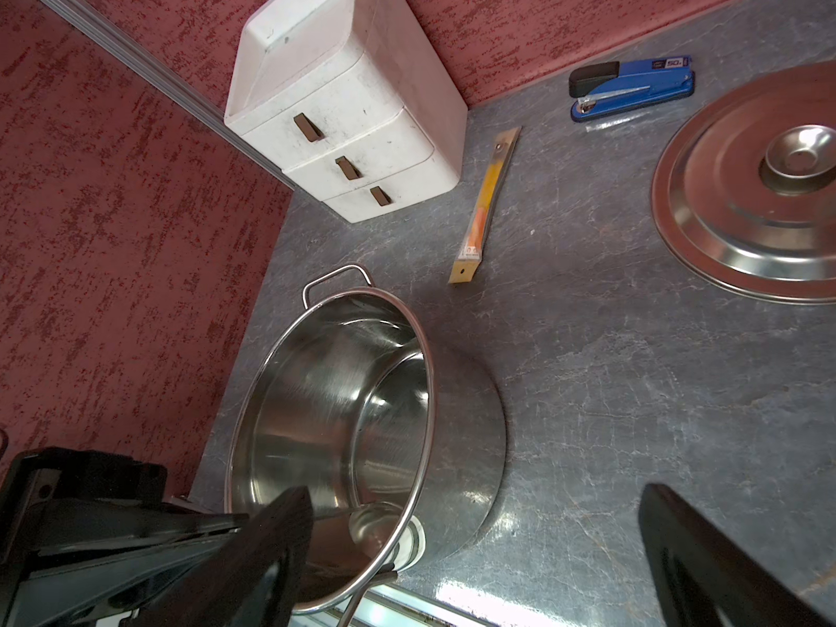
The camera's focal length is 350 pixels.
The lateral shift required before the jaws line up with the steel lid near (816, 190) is 12.8 in to the right.
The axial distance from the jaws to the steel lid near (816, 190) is 11.1 in.
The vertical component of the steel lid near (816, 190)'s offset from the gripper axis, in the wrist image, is 1.3 in up.
